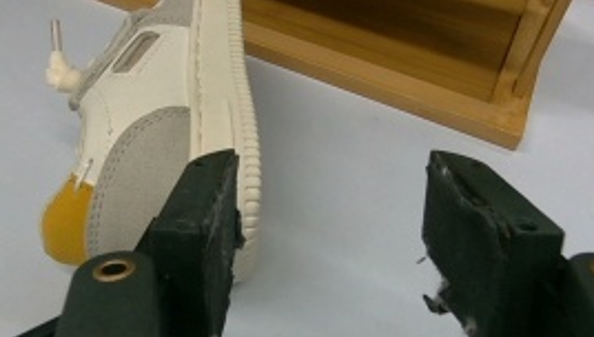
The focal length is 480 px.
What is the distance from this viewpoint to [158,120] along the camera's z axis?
14.9cm

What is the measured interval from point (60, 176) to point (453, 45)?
9.58 inches

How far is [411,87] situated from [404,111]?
0.01 meters

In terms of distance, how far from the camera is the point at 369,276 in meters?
0.19

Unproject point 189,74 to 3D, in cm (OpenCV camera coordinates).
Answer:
(-3.6, -3.2, 16.1)

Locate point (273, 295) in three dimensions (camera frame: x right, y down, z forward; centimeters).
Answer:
(-0.9, 4.7, 17.9)

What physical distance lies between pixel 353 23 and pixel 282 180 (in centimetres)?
15.1

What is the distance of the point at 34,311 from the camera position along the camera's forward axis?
166 millimetres

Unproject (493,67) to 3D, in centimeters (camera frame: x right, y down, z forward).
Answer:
(12.1, -6.2, 29.6)

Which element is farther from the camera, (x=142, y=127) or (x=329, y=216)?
(x=329, y=216)

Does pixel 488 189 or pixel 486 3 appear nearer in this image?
pixel 488 189

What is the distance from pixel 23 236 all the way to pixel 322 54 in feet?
0.60

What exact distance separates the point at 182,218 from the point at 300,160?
0.524 feet

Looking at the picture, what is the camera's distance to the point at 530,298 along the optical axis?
7.4 cm

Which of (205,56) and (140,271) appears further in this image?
(205,56)

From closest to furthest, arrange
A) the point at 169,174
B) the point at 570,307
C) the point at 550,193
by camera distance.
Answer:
the point at 570,307
the point at 169,174
the point at 550,193

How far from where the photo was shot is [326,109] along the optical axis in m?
0.26

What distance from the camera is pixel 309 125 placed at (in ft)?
0.82

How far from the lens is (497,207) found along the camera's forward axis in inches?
3.11

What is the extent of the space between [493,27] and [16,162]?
303 mm

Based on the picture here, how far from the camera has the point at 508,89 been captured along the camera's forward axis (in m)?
0.27

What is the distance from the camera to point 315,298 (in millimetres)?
180

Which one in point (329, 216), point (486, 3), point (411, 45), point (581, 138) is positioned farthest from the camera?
point (486, 3)
